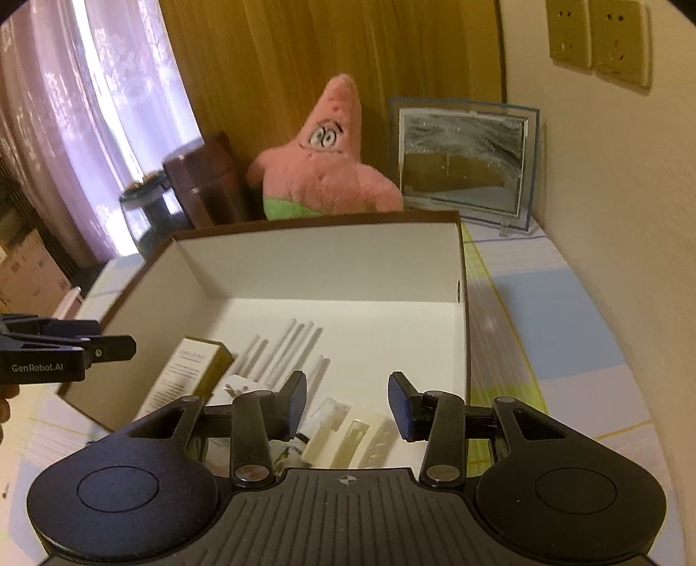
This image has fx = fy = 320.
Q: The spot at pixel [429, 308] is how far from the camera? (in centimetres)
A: About 34.7 cm from the camera.
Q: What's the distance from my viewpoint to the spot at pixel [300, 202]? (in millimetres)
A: I'd say 403 mm.
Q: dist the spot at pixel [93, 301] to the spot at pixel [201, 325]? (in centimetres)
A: It comes to 33.3 cm.
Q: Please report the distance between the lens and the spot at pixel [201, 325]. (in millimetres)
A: The spot at pixel [201, 325] sits about 405 mm away.
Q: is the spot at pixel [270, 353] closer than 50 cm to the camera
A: Yes.
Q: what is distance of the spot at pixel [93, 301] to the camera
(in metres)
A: 0.511 m, roughly.
